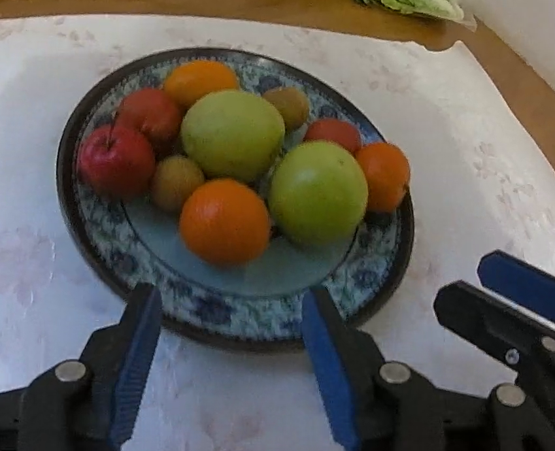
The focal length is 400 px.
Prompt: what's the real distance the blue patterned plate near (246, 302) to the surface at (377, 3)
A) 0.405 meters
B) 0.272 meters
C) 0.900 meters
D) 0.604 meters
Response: A

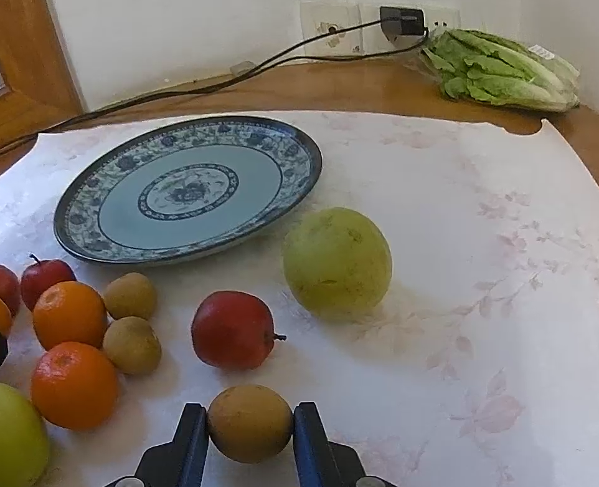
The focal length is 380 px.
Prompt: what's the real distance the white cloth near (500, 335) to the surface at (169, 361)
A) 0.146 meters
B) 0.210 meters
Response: A

